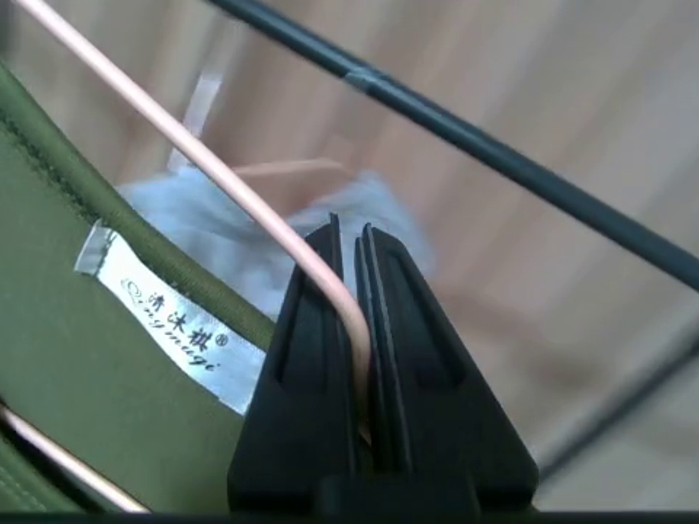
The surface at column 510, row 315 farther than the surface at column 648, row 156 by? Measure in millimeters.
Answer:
145 mm.
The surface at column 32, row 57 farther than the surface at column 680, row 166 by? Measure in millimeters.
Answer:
87 mm.
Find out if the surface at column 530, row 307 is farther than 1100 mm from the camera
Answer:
No.
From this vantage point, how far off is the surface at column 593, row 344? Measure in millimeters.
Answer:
701 mm.
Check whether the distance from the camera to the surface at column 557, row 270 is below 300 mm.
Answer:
No.
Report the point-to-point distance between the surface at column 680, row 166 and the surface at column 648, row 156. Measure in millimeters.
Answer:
36 mm.
